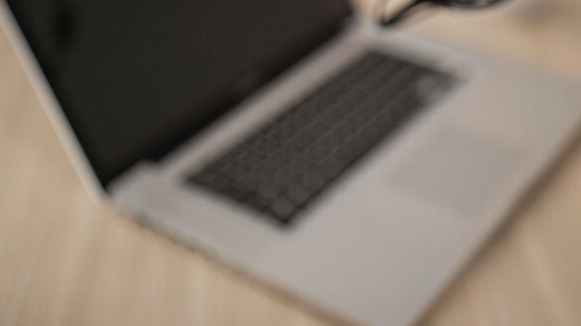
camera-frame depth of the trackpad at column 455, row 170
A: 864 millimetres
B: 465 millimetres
A

